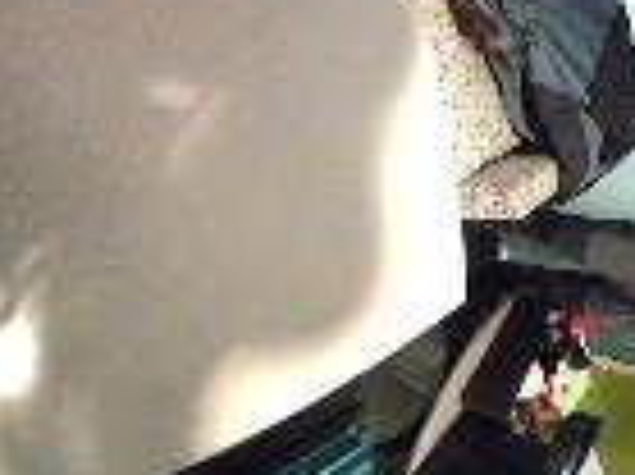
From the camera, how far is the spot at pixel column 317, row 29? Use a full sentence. In camera coordinates, the spot at pixel column 317, row 29 has a depth of 6.3 in.
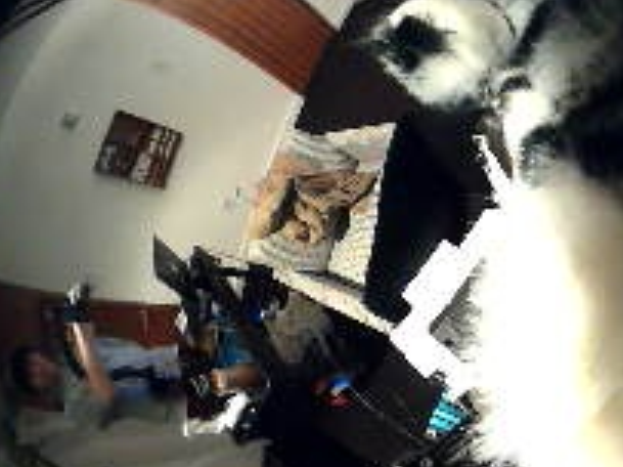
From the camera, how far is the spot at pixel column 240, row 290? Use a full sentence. In camera coordinates, the spot at pixel column 240, row 290 has a depth of 103.2 in.
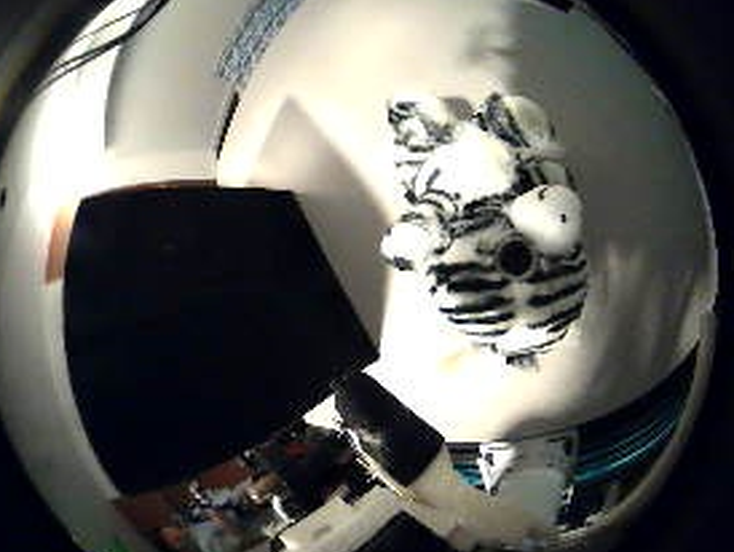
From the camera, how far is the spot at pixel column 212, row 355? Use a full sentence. In camera coordinates, the spot at pixel column 212, row 355 has a depth of 4.7 in.
